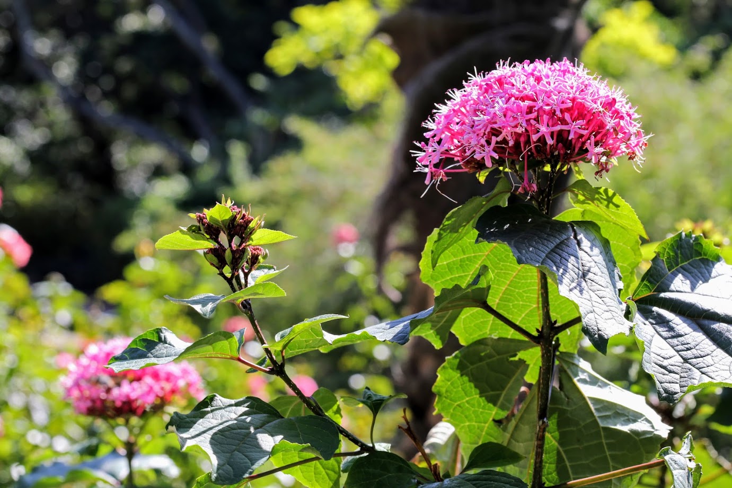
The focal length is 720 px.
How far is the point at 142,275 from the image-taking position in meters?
3.05

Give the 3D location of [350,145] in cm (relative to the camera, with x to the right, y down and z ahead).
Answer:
(-17, -111, 812)

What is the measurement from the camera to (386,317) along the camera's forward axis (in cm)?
298

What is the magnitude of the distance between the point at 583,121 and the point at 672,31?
525 inches

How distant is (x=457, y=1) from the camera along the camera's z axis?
2.49m

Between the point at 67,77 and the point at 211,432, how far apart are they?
20.7 m

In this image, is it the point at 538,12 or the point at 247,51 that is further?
the point at 247,51

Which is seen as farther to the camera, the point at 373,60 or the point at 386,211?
the point at 373,60

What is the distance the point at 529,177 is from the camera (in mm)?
745

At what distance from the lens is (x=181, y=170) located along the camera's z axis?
1916 centimetres

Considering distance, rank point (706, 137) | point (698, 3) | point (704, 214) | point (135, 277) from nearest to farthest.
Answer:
1. point (135, 277)
2. point (704, 214)
3. point (706, 137)
4. point (698, 3)

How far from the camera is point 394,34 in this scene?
8.21 ft

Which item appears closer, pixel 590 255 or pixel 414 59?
pixel 590 255

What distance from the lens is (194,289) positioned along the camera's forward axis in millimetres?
3184

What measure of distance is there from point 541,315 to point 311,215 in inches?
239

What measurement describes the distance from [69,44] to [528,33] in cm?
1964

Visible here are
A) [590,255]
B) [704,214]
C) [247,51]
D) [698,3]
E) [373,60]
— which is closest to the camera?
[590,255]

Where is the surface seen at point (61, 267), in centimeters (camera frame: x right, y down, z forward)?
(-716, 56, 1681)

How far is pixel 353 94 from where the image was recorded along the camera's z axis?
28.0 feet

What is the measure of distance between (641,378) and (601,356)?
2004 millimetres

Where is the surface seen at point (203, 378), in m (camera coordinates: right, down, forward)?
(-0.52, 0.43, 2.29)

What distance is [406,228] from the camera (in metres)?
5.45

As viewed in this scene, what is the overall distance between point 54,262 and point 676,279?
18033 millimetres
